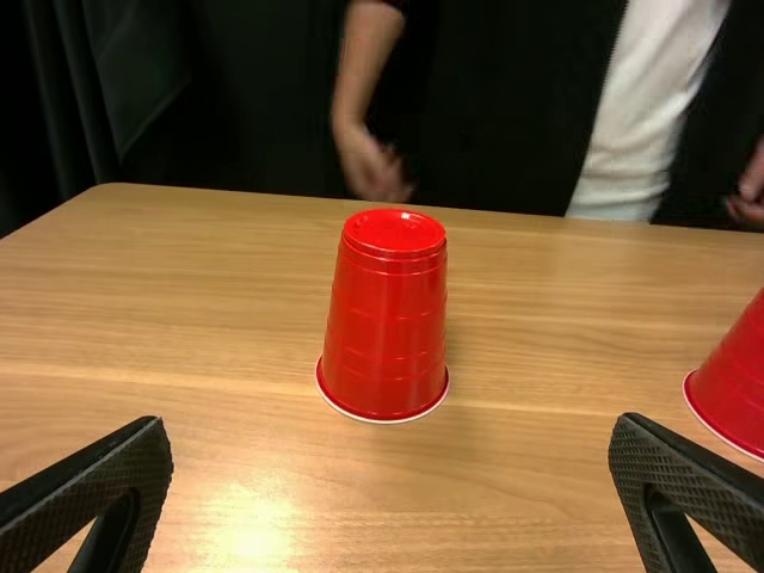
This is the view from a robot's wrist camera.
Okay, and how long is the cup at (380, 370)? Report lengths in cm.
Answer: 13.4 cm
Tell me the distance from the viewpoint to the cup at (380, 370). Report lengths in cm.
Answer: 28.2 cm
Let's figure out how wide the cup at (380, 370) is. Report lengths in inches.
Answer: 2.8 in
